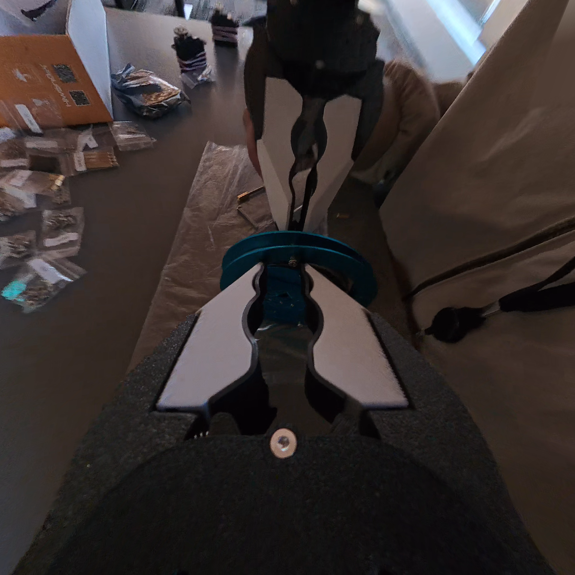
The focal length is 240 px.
> Give me the range from the camera to the spot at [375, 541].
approximately 4.0 centimeters
> Estimate depth: the spot at [512, 482].
approximately 16.5 centimeters
> Estimate how far from the lens the spot at [426, 533] is.
approximately 4.0 centimeters
> What's the distance from my viewpoint to the spot at [409, 168]?
approximately 27.9 centimeters
> Please identify which of the spot at [387, 187] and the spot at [427, 17] is nearest the camera.
the spot at [387, 187]
> quick q: the spot at [558, 167] under 40 centimeters from the cam?
yes
> how far between the spot at [558, 167] and the spot at [512, 482]
approximately 21.8 centimeters
> I want to know how far the spot at [409, 168] is from the spot at [427, 17].
approximately 301.1 centimeters
